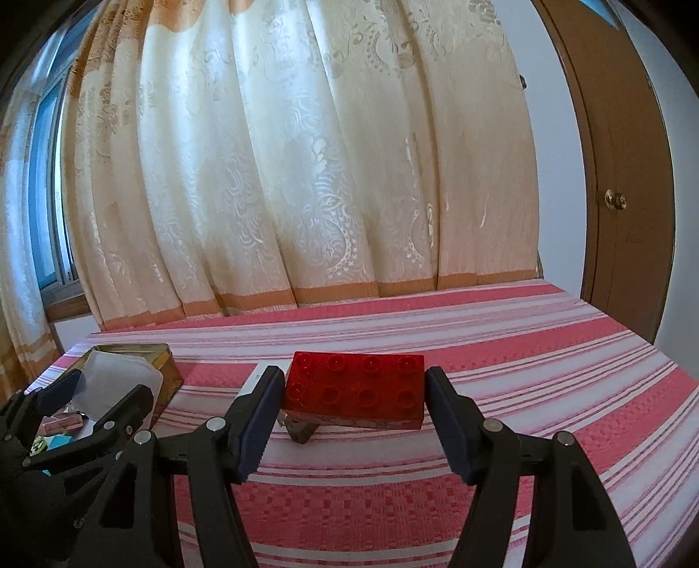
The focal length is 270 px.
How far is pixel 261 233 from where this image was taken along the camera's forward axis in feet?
1.402

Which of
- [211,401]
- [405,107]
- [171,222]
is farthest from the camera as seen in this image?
[171,222]

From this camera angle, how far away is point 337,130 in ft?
1.207

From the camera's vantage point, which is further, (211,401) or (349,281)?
(349,281)

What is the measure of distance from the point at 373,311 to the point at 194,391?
0.297 metres

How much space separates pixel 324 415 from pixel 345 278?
38.8 centimetres

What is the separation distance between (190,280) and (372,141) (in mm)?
418

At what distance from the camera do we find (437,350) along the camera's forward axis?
0.312 meters

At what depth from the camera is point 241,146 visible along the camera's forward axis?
362 millimetres

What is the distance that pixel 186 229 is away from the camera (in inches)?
16.53

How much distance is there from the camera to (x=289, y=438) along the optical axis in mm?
207

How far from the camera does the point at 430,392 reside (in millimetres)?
102

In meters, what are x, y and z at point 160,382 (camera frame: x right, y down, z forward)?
(-0.130, 0.055, 0.141)

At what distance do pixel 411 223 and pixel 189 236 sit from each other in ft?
1.341

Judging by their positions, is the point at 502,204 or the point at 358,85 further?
the point at 502,204

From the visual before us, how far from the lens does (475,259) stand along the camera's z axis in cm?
47.0

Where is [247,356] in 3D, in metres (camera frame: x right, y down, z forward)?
(-0.144, 0.076, 0.342)

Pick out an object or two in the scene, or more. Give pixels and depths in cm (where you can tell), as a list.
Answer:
- wooden door [621,175]
- clear box [118,380]
- tin [164,367]: 25.5 cm
- red toy brick [356,389]: 10.7 cm
